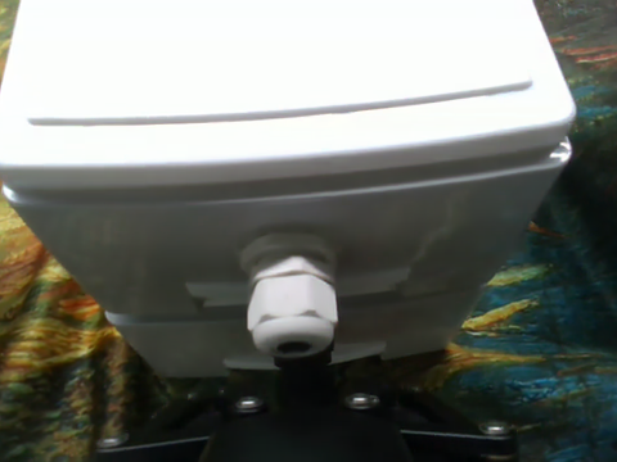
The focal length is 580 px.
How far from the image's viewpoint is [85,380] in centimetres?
31.2

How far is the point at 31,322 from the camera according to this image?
1.041 feet

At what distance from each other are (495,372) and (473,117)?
188mm

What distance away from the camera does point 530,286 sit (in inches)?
13.74

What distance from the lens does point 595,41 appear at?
0.37m

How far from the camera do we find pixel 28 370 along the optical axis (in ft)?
1.01

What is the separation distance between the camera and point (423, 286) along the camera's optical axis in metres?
0.24

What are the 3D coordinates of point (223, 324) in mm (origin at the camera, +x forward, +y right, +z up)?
(248, -36, -40)

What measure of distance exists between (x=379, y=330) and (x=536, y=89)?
14.1cm

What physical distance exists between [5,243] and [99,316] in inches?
3.11

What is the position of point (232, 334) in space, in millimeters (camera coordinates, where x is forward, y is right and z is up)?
(260, -34, -46)

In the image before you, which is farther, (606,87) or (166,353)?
(606,87)

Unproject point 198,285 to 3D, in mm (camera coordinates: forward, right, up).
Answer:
(219, -41, -21)

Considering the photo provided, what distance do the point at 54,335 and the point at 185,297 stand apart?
0.13 meters

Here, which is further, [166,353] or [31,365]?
[31,365]

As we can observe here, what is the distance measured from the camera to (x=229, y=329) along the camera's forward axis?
253 mm

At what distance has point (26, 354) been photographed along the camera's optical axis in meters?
0.31

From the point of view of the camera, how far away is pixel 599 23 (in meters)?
0.38

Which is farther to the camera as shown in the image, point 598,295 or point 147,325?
point 598,295

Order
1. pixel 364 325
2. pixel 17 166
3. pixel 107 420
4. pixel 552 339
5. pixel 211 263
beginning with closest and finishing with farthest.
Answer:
pixel 17 166
pixel 211 263
pixel 364 325
pixel 107 420
pixel 552 339

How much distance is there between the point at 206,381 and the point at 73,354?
0.238 feet

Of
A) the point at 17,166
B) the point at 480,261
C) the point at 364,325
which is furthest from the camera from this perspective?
the point at 364,325

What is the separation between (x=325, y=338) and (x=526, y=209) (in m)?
0.08
